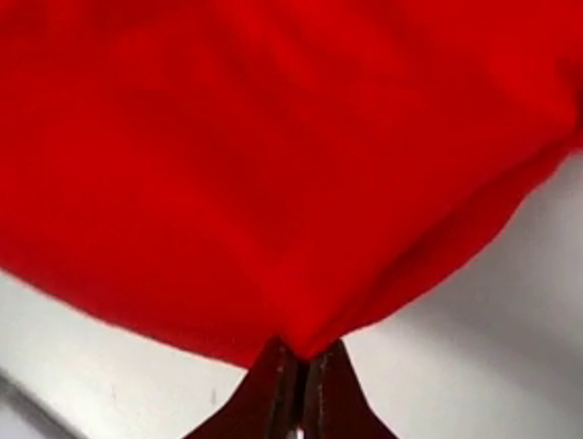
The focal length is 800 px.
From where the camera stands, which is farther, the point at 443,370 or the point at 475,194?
the point at 443,370

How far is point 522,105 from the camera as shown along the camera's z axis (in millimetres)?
217

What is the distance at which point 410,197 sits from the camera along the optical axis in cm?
22.6

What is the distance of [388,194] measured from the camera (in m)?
0.230

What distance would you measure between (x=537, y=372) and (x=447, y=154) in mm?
78

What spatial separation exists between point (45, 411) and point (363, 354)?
0.195 meters

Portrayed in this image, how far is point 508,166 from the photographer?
8.56 inches

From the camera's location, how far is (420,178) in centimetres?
22.7

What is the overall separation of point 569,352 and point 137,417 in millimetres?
204

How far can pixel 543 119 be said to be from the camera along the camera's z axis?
0.214 m

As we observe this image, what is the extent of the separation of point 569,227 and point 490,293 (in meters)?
0.034

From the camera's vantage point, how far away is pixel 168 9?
0.272m

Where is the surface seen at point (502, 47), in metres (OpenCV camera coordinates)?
(0.059, -0.047, 0.221)

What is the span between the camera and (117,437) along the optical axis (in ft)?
1.224

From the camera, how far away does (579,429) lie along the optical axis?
0.790 feet

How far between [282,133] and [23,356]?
223 millimetres

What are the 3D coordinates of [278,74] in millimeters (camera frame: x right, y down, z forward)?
(-4, -45, 255)

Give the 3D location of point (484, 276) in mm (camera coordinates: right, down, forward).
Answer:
(62, 18, 252)

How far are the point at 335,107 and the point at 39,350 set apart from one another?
0.739 feet
